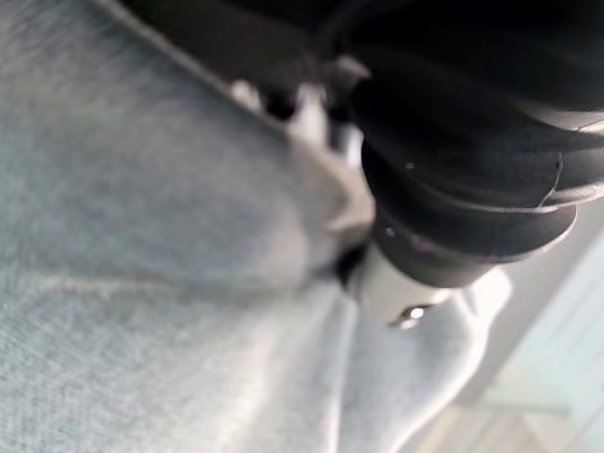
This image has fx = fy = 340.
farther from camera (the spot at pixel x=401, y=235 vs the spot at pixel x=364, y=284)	The spot at pixel x=364, y=284.
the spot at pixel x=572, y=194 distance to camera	6 cm.
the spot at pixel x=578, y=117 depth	5 cm.
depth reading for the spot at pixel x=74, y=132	9 cm.
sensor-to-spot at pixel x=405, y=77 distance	6 cm.
